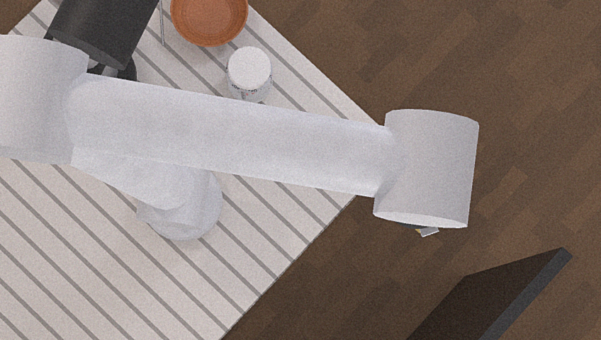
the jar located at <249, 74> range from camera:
1.77 meters
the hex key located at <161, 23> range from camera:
1.89 meters
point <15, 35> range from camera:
1.08 meters
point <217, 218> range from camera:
1.82 meters
